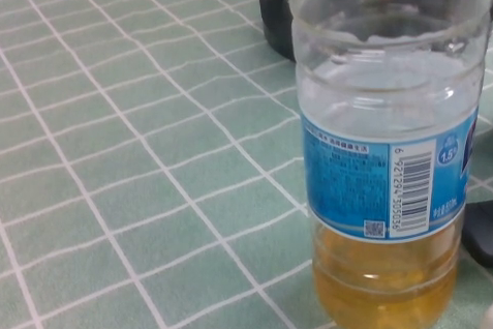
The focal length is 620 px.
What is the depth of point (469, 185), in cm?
35.0
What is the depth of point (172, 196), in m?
0.361
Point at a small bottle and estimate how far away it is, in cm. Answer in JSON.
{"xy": [390, 58], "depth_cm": 18.5}
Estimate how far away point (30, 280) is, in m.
0.315
